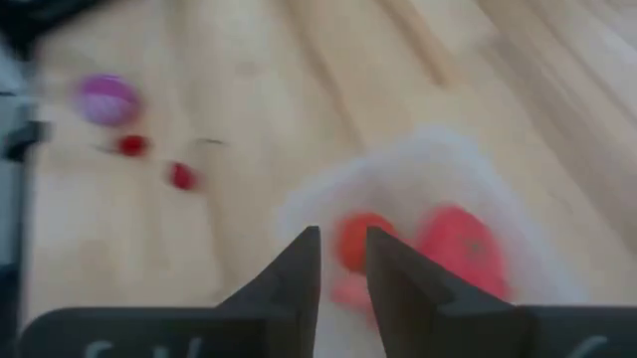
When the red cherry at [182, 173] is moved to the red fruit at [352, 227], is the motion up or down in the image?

Down.

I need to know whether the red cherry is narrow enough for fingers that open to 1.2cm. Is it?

No.

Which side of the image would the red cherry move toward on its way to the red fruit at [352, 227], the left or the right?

Right.

